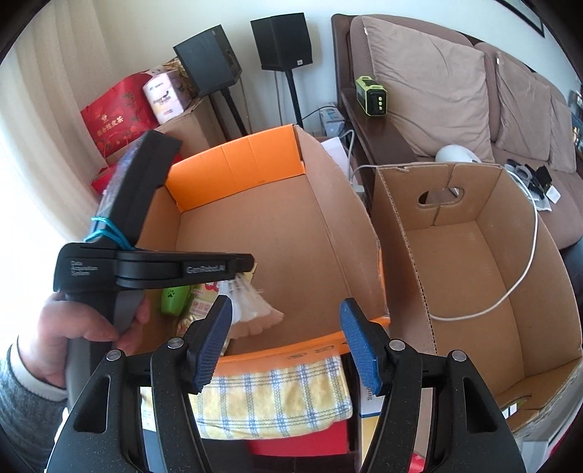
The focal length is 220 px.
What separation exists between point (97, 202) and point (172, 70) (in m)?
0.490

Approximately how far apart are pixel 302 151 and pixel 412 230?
232mm

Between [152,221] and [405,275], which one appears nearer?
[405,275]

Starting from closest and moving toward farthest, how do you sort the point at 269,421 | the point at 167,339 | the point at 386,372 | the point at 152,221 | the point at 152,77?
the point at 386,372 < the point at 269,421 < the point at 167,339 < the point at 152,221 < the point at 152,77

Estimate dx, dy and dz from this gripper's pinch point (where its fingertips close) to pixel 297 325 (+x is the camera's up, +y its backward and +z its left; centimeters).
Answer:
(-5.2, -9.5, -1.1)

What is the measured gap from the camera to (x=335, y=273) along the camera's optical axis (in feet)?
0.820

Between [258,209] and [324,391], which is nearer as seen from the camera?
[324,391]

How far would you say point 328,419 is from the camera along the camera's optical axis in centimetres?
15.9

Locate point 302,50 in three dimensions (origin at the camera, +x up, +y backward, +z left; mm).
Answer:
(667, -568, -60)

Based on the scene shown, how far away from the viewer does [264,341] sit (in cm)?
22.0

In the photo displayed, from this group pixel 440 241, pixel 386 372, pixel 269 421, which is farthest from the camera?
pixel 440 241

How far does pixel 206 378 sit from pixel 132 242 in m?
0.082

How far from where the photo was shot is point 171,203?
0.347 m

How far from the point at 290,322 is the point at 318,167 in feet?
0.648

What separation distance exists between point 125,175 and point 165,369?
0.336ft

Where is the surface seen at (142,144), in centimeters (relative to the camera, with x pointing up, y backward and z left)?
(5.8, -10.6, 8.6)

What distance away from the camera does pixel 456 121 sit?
52.3 centimetres

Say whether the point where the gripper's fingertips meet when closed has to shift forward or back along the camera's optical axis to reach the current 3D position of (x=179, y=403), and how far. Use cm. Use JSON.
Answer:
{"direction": "back", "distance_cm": 8.2}

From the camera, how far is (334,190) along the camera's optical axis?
0.247 m

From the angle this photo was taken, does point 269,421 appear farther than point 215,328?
Yes

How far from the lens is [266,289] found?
257 mm

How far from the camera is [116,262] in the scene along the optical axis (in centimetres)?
9.0

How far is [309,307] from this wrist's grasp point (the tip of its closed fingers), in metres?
0.113

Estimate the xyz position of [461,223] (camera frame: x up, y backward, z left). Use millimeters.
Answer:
(35, -333, -336)

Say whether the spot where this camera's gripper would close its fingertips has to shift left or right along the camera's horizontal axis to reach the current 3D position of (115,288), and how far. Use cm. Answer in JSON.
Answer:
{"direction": "left", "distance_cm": 9.1}

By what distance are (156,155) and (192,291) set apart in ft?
0.650

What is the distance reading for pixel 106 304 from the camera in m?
0.096
